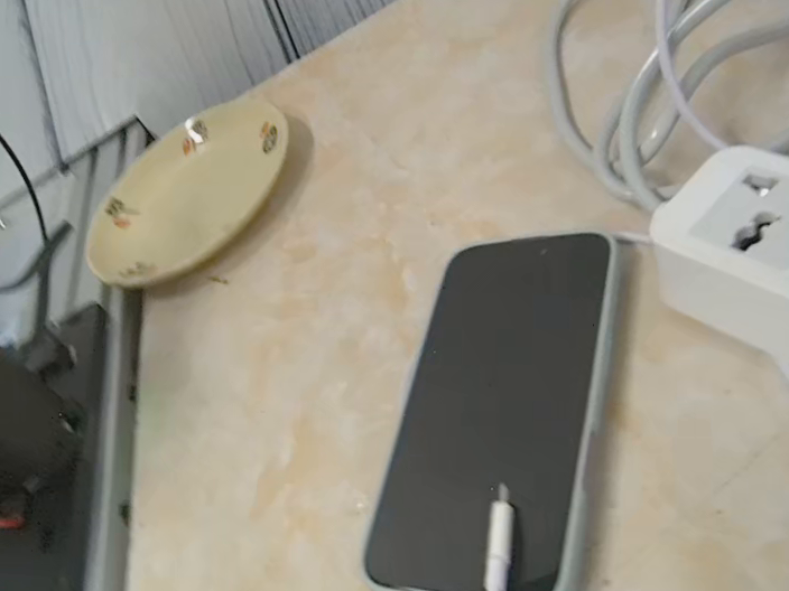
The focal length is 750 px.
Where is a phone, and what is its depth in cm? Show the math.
Position in the image: (507, 388)
Opposite edges: (402, 407), (595, 432)
Apparent span = sqrt((595 - 402)**2 + (432 - 407)**2) = 195 px
Real span ~ 7.1 cm
Distance from the camera = focal length * real span / apparent span = 750 * 7.1 / 195 = 27.3 cm
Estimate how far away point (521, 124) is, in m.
0.369
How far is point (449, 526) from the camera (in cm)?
24.8
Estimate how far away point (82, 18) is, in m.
0.565
